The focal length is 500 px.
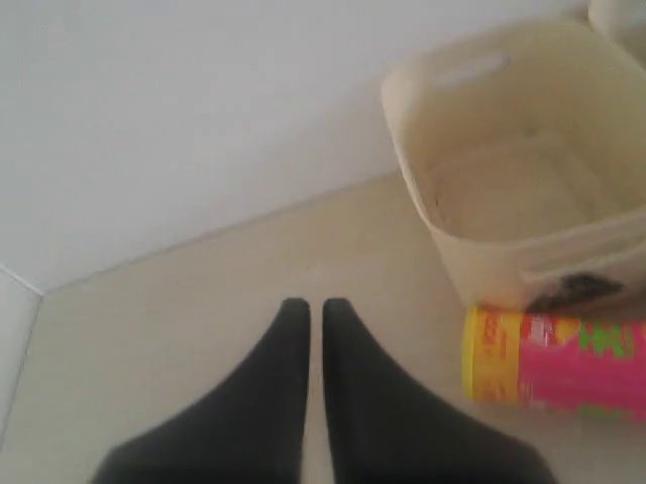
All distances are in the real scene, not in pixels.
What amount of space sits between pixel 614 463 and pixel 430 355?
0.149 metres

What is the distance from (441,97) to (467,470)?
51.0cm

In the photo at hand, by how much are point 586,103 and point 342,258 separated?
28.0 cm

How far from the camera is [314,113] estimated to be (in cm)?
52.6

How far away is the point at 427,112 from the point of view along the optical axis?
1.719 ft

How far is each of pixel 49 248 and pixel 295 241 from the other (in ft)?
1.023

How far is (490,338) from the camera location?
1.170 feet

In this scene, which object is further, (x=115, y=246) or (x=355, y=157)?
(x=115, y=246)

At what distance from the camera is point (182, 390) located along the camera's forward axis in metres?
0.511

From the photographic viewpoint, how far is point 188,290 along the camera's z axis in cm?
60.1

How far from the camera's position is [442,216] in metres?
0.533

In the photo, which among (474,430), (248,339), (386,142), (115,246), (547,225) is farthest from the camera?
(115,246)

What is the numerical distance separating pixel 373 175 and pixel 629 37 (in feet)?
0.942

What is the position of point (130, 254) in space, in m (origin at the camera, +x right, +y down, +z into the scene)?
(-0.250, 0.046, 0.656)

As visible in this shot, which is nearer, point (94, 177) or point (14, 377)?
point (94, 177)

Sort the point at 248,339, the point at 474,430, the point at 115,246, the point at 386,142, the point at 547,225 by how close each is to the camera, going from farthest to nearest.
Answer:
the point at 115,246
the point at 386,142
the point at 248,339
the point at 547,225
the point at 474,430

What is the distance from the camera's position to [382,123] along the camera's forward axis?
0.547 m

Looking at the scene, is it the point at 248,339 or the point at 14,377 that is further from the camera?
the point at 14,377

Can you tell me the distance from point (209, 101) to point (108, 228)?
0.750 ft

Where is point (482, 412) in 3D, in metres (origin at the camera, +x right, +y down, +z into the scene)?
(0.126, 0.151, 0.390)

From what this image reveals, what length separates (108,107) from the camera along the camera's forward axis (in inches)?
19.39

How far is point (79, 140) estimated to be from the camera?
517mm

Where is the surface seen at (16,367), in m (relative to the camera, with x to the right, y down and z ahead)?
(-0.378, 0.184, 0.624)
